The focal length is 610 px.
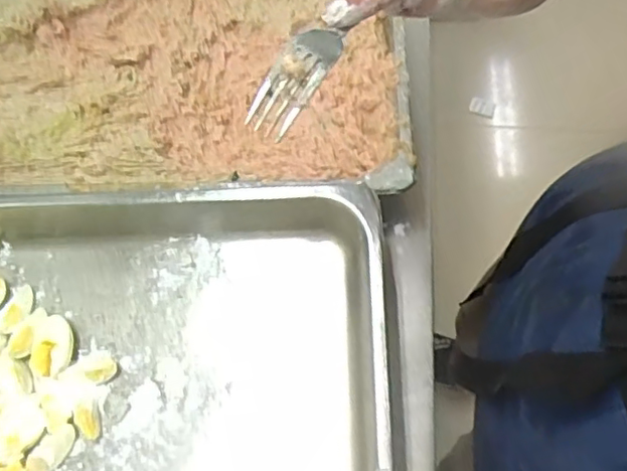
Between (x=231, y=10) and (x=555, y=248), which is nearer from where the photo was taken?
(x=555, y=248)

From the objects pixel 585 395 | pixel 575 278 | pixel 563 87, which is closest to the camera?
pixel 585 395

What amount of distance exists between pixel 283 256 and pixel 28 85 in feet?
1.128

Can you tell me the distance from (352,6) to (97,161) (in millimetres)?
419

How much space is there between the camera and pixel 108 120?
2.177 ft

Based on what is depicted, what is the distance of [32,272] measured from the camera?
0.648 m

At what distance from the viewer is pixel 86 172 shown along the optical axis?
0.637 metres

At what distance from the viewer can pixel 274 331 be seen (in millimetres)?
613

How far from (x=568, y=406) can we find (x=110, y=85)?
556 millimetres

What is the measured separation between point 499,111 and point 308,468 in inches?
60.95

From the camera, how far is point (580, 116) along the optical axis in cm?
180.0

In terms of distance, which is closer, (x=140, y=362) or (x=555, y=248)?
(x=555, y=248)

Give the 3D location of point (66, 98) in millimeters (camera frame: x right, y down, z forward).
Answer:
(-271, -151, 668)

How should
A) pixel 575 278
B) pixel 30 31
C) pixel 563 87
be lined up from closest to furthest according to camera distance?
1. pixel 575 278
2. pixel 30 31
3. pixel 563 87

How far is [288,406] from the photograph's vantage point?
1.930 feet

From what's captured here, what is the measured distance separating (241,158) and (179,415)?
0.264m

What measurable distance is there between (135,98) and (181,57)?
0.235ft

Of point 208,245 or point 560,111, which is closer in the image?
point 208,245

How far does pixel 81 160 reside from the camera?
2.091 feet

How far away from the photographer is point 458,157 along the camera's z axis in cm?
185.5

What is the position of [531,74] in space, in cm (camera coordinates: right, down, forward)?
(61.1, -44.9, 171.0)

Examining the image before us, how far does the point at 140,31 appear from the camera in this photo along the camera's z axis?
0.701 m

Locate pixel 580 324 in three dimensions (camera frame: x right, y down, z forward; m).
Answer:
(0.176, 0.059, 0.408)
